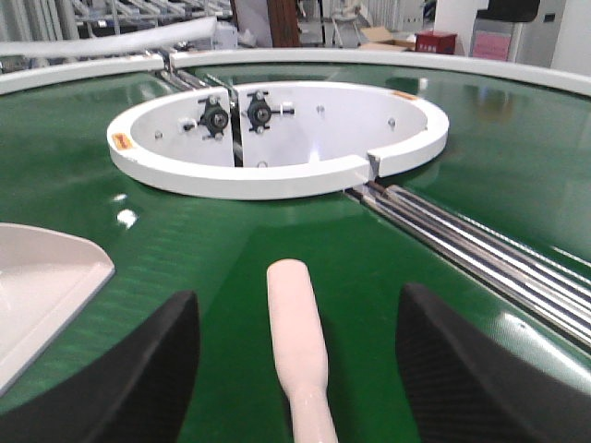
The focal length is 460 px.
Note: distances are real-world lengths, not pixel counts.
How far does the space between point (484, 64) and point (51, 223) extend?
134.1 centimetres

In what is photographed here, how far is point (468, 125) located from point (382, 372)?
74.2 centimetres

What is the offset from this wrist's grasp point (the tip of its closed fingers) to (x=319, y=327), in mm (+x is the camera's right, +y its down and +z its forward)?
(15, 62, 226)

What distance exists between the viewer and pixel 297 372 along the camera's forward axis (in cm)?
30.3

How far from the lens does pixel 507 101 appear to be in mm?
1142

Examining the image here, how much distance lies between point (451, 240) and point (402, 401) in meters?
0.256

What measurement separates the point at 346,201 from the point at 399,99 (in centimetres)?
46.2

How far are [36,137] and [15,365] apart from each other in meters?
0.646

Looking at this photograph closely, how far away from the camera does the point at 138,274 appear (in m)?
0.497

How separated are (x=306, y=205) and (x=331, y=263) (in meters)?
0.142

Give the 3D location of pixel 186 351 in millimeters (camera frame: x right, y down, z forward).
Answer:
(-26, 34, 106)

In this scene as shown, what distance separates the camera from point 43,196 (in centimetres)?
66.5

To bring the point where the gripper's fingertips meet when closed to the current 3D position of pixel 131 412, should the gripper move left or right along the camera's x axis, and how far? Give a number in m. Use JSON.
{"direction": "left", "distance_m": 0.027}

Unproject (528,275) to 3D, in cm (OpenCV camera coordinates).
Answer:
(24.6, 7.5, 49.5)

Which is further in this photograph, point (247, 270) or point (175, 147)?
point (175, 147)

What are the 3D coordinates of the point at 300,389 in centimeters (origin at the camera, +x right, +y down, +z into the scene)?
(0.1, 11.6, 29.0)

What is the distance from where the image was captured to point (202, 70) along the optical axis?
1.516m

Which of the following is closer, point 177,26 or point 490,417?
point 490,417

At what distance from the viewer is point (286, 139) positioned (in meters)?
1.174

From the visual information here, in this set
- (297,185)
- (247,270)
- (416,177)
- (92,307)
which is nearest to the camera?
(92,307)

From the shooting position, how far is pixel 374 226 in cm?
58.8

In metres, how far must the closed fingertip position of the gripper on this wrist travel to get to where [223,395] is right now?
0.272

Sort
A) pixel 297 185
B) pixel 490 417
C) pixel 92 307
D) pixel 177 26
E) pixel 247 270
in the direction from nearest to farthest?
pixel 490 417 < pixel 92 307 < pixel 247 270 < pixel 297 185 < pixel 177 26

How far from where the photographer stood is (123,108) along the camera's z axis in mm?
1080

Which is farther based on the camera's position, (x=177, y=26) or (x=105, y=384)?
(x=177, y=26)

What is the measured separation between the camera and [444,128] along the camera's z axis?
812 mm

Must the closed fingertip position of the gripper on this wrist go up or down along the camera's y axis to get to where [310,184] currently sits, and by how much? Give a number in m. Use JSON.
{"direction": "up", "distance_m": 0.060}
